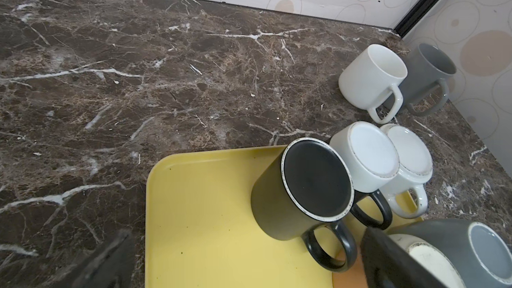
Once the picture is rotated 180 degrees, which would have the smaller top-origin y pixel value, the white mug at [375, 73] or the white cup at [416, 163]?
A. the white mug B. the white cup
B

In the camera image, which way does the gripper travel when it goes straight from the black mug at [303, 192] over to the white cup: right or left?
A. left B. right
B

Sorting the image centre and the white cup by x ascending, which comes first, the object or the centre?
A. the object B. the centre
B

